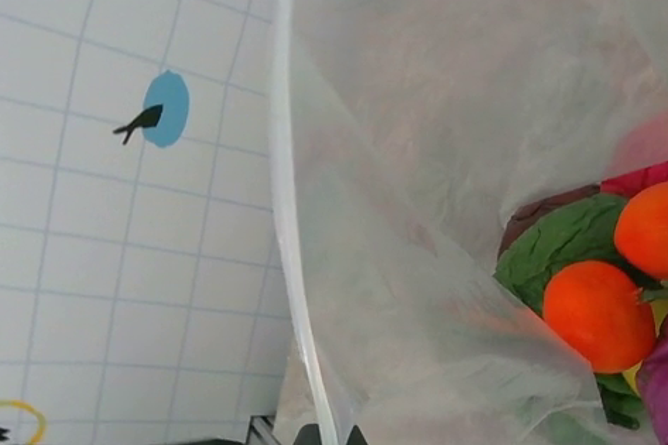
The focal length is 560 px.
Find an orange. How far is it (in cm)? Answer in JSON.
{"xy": [593, 310], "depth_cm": 23.5}
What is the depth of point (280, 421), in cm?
67.2
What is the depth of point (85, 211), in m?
0.601
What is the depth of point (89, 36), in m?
0.576
